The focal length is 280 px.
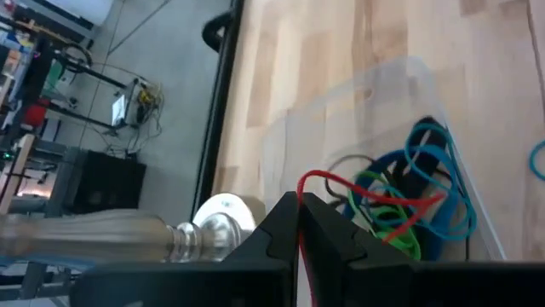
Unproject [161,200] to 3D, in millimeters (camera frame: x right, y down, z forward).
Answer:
(-899, 354, 2177)

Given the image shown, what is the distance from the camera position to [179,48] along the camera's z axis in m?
2.73

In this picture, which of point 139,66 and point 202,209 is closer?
point 202,209

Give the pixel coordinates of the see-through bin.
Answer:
(358, 94)

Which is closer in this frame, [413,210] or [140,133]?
[413,210]

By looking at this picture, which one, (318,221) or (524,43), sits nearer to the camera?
(318,221)

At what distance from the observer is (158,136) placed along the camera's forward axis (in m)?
2.50

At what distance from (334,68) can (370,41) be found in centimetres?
4.7

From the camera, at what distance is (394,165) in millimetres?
221

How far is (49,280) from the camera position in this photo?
2397 millimetres

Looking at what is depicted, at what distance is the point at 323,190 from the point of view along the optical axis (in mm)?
286

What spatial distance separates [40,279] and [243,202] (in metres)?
2.94

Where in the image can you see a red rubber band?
[366, 192]

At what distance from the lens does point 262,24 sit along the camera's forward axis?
1.443 ft

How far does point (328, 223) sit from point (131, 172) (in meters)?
2.69

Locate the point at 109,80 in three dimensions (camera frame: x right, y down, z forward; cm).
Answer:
(-196.8, -89.7, 325.3)

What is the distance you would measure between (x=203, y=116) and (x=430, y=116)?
6.591 feet

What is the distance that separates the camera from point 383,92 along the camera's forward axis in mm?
271

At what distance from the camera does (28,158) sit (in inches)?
91.37
